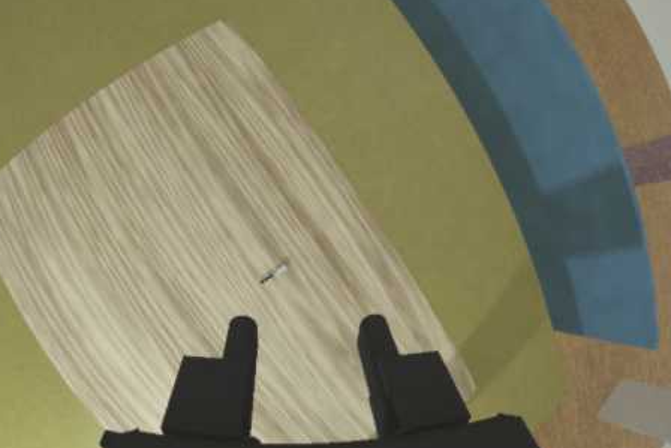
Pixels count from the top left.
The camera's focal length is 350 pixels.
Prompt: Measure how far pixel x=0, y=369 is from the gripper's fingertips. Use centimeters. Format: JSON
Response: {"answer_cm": 44.9}

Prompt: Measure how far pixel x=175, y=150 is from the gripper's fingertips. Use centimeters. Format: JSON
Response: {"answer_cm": 30.1}

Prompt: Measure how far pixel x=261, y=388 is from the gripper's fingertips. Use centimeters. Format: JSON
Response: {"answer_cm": 28.4}

